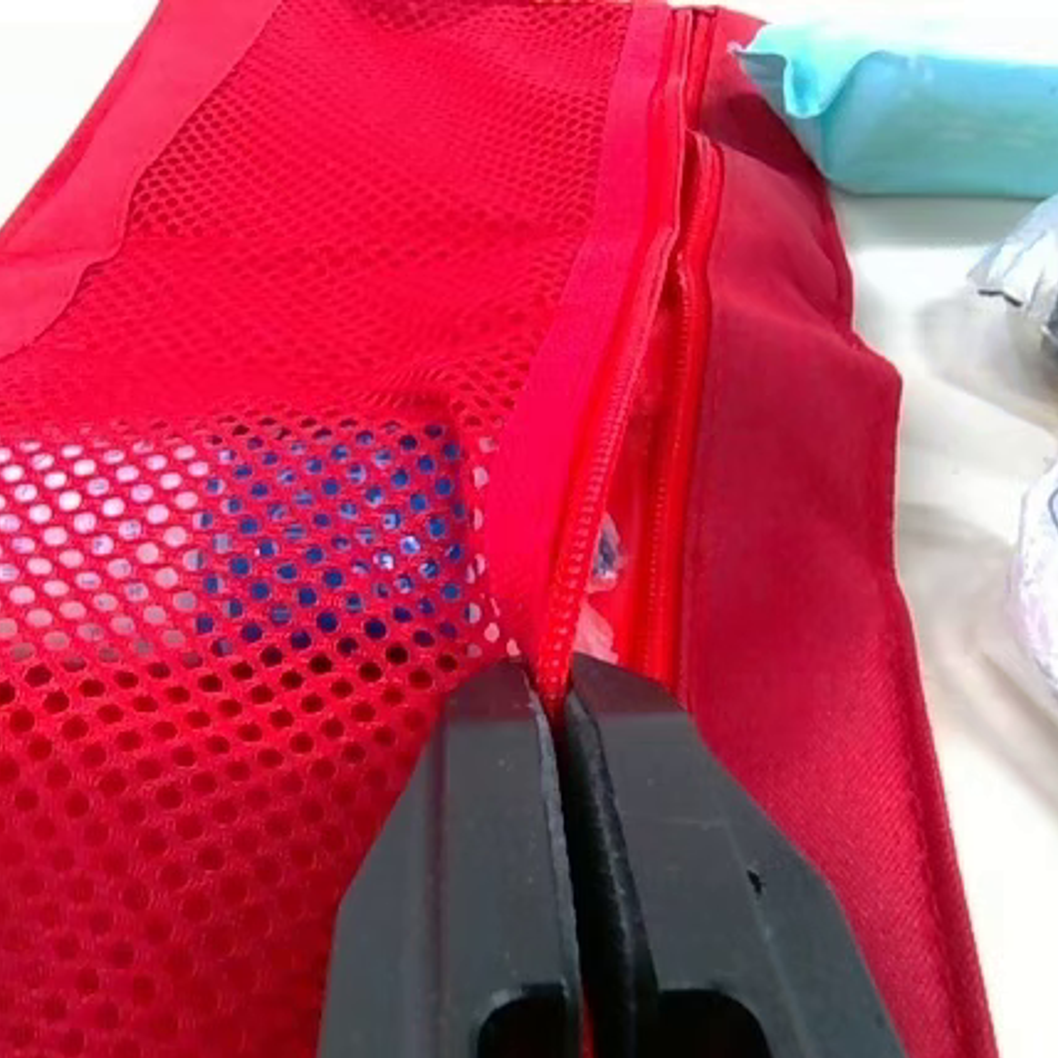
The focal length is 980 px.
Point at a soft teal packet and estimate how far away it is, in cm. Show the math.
Position in the image: (908, 117)
Opposite edges: (969, 194), (991, 58)
Apparent span = sqrt((991 - 969)^2 + (194 - 58)^2) = 138 px
Actual span: about 2.8 cm
Depth = focal length * actual span / apparent span = 980 * 2.8 / 138 = 19.9 cm
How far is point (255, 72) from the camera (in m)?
0.203
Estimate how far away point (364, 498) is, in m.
0.121
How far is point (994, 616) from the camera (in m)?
0.144
